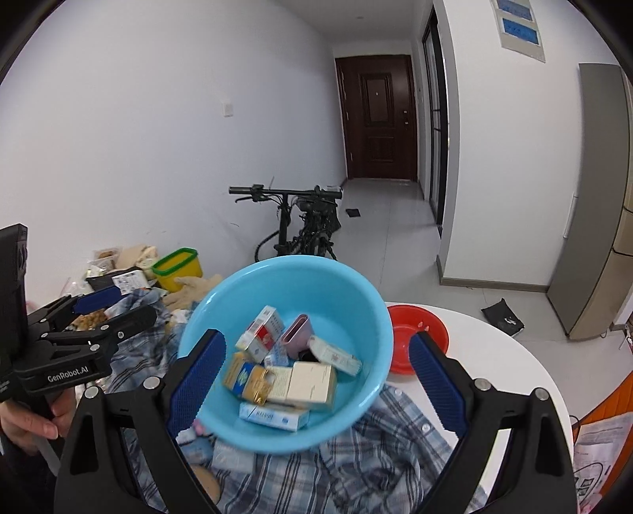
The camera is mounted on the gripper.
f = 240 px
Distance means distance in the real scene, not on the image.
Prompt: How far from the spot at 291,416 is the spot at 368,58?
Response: The spot at 368,58 and the spot at 291,416 are 4.316 metres apart.

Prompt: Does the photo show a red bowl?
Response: yes

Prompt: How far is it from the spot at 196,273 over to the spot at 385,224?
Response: The spot at 196,273 and the spot at 385,224 are 2.201 metres apart.

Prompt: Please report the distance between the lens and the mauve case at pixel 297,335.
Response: The mauve case at pixel 297,335 lies at roughly 0.369 metres from the camera.

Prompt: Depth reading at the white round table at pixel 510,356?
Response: Measured from the camera, the white round table at pixel 510,356 is 0.337 metres away.

